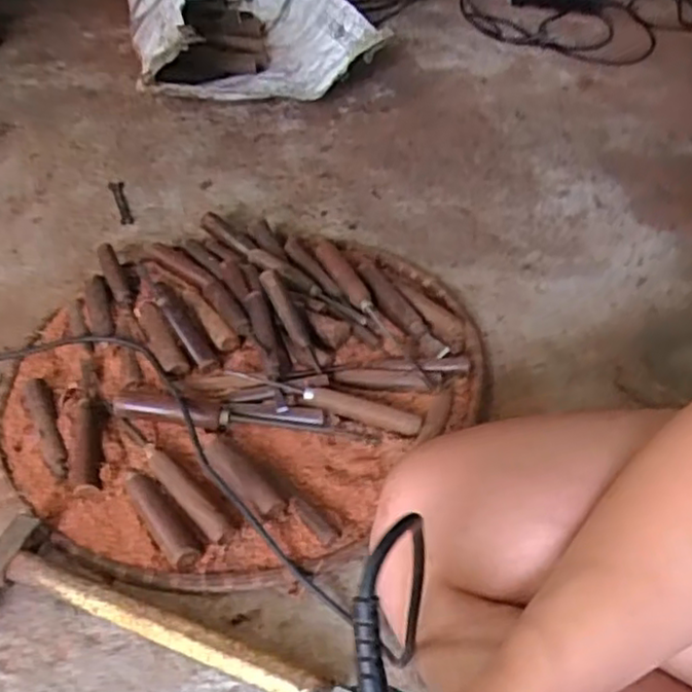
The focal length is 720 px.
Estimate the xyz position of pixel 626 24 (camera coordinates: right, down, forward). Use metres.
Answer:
(0.521, -0.595, 1.365)

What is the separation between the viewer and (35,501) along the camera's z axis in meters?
0.636

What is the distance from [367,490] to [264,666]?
0.195m

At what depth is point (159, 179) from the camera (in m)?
1.048

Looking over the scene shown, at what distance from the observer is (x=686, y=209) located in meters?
0.999

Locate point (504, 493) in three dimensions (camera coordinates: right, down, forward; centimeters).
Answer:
(9.7, 9.0, 43.5)

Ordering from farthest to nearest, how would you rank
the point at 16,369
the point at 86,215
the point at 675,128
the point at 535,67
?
the point at 535,67
the point at 675,128
the point at 86,215
the point at 16,369

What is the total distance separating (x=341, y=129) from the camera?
1150mm

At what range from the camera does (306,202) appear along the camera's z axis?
3.373ft

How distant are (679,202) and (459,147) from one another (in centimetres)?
33.0

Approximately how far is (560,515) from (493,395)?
0.355m

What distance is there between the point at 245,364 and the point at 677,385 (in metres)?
0.451

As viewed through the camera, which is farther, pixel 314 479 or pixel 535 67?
pixel 535 67

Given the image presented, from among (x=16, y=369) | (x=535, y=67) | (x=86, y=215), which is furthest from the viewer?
(x=535, y=67)

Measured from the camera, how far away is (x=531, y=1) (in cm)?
143.5

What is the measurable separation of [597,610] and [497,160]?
86.9 cm

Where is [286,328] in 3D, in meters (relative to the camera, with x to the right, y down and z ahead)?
(-0.064, -0.018, 0.773)

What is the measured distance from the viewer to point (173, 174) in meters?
1.058

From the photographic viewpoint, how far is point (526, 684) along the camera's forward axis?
31.8 cm

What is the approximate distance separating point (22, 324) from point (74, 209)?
22.4cm

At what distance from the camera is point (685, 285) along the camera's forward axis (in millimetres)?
882

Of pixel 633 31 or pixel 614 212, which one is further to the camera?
pixel 633 31

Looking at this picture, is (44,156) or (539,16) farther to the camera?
(539,16)
